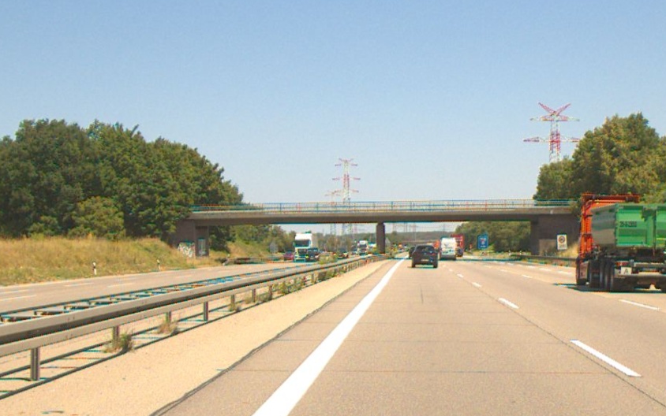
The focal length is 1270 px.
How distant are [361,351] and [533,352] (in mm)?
2517

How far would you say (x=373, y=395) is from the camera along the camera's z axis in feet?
42.8

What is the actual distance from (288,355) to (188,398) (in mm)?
5115

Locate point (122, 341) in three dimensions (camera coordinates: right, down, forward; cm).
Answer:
(-303, 185, 1877)

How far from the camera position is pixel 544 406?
1218cm

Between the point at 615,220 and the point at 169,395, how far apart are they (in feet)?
116

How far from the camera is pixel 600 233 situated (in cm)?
5002

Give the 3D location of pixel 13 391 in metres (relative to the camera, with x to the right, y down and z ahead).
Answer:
(-3.32, 1.84, 13.60)

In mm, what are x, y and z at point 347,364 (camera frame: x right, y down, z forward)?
(191, 1943, 16587)

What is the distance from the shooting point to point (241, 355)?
1795 cm

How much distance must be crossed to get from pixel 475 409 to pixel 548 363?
4.99m

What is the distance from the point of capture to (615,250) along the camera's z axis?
48874 mm

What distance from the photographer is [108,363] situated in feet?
55.4

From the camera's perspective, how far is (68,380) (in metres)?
14.7

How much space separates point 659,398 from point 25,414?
6203mm

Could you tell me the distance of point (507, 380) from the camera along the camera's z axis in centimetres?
1441

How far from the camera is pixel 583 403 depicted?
492 inches
